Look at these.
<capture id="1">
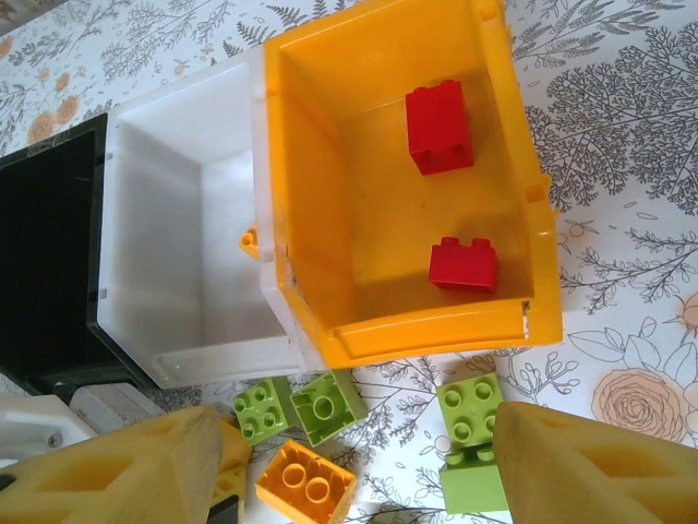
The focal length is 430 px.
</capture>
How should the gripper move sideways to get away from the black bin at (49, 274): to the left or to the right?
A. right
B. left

A

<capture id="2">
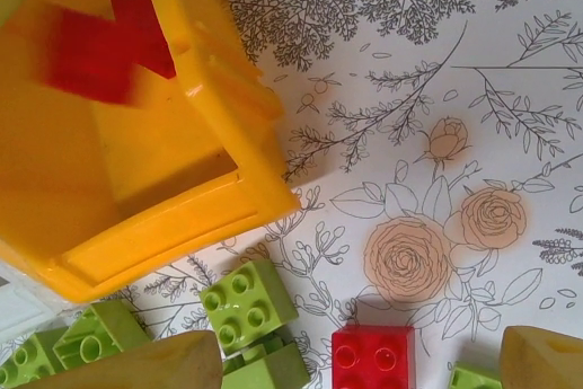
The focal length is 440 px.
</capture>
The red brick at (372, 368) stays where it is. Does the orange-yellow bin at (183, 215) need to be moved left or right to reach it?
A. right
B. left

A

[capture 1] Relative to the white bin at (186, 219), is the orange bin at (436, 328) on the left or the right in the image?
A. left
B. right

B

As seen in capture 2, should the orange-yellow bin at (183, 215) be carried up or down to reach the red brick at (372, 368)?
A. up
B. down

B

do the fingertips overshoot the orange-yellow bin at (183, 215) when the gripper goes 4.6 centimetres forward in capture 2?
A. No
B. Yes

A

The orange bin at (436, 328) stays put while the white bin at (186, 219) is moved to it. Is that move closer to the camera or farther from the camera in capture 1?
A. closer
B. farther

A

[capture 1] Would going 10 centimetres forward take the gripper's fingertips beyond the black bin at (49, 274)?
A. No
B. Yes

A

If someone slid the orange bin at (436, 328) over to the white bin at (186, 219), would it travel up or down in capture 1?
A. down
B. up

B

